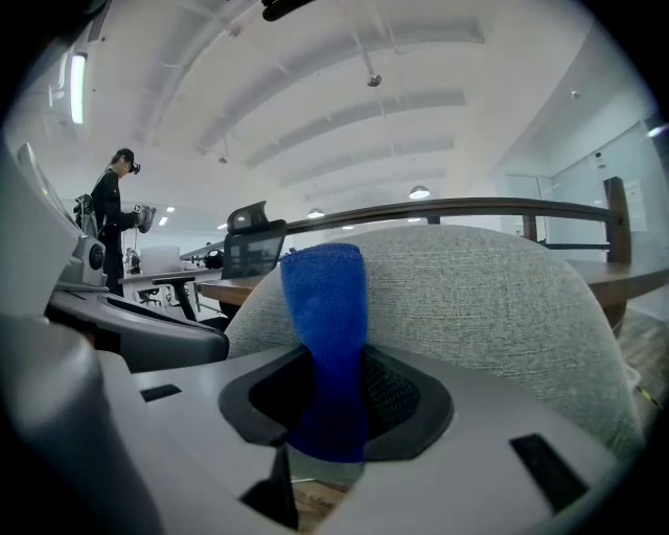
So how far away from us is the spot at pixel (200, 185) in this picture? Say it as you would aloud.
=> Three hundred thirty-four centimetres
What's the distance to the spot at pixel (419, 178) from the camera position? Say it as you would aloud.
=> Four hundred fifteen centimetres
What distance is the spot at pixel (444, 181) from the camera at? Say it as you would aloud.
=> Four hundred two centimetres
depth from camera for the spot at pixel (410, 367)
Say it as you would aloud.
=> Seven centimetres
